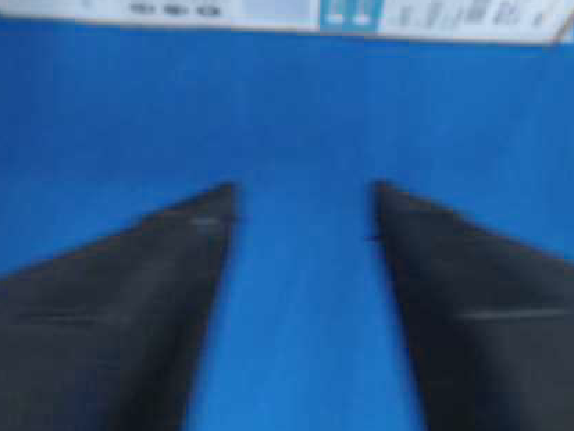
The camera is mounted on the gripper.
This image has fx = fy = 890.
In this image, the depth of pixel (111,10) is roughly 32 cm.
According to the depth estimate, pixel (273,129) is 32 cm from the camera.
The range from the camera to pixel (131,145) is 32 cm.
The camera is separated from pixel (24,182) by 32 cm.
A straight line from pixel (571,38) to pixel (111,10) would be 17 cm long.
